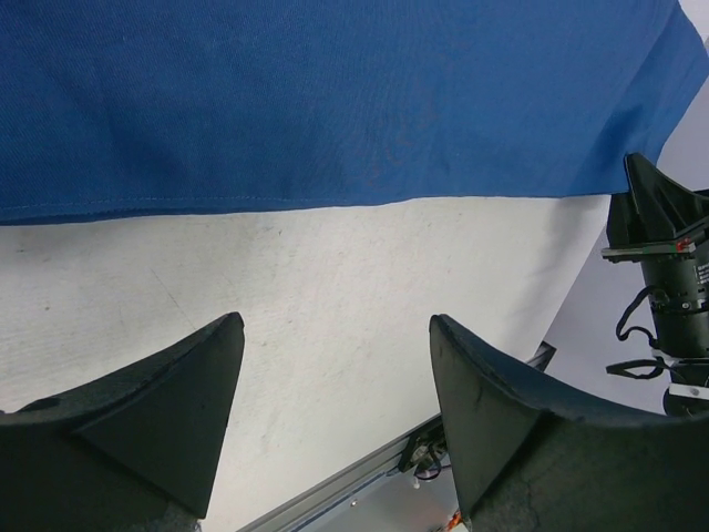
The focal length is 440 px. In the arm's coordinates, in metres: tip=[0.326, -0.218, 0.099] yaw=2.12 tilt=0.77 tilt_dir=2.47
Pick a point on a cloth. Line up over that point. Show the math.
Cloth: at (161, 105)
Going straight down, the gripper lands at: (224, 229)
Error right in the picture ≈ -0.022 m
Error up in the picture ≈ 0.065 m
Picture right, in the arm's axes = (cos(yaw), sin(yaw)) = (cos(2.12), sin(2.12)) = (-0.522, 0.853)
Picture up, in the arm's axes = (-sin(yaw), cos(yaw)) = (-0.853, -0.522)
Move = error right * picture right + error up * picture up = -0.022 * (-0.522, 0.853) + 0.065 * (-0.853, -0.522) = (-0.044, -0.053) m
New position = tip + move = (0.326, -0.218) + (-0.044, -0.053) = (0.282, -0.271) m
Length of the move = sqrt((-0.044)^2 + (-0.053)^2) = 0.069 m
Already lined up (within 0.02 m)? 0.069 >= 0.02, so no
